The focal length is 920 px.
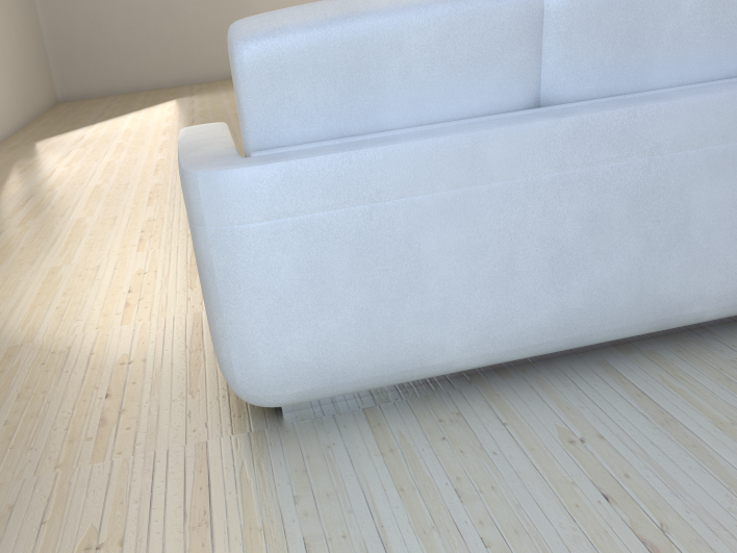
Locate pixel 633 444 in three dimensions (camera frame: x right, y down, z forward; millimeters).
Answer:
(494, 313, 1702)

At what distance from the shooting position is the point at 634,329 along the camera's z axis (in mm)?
2045

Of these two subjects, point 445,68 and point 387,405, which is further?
point 387,405

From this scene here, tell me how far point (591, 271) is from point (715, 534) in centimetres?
69

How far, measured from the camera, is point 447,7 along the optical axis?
1.83 metres

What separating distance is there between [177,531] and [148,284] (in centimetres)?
165

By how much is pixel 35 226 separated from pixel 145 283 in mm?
1445

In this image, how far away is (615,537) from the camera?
1.43m

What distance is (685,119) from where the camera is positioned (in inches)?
74.9

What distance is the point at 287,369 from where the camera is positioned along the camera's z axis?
1.90 m

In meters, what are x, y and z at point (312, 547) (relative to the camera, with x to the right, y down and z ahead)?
(-0.09, 0.45, 1.53)

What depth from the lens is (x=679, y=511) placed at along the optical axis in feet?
4.84

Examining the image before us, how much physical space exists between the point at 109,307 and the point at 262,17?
1422 millimetres

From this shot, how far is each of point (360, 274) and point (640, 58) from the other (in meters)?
0.77

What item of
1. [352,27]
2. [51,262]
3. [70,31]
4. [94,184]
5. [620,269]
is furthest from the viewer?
[70,31]

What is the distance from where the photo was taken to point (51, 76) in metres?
11.3

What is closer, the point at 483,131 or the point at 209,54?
the point at 483,131

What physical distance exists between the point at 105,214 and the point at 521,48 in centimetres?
299

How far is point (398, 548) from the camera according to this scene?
1491 mm

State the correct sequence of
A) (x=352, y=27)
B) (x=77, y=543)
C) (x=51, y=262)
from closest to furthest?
(x=77, y=543) < (x=352, y=27) < (x=51, y=262)

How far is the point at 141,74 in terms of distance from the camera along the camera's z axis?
11.6 m

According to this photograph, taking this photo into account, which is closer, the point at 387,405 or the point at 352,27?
the point at 352,27

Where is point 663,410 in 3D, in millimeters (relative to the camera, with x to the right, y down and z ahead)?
(586, 267, 1810)
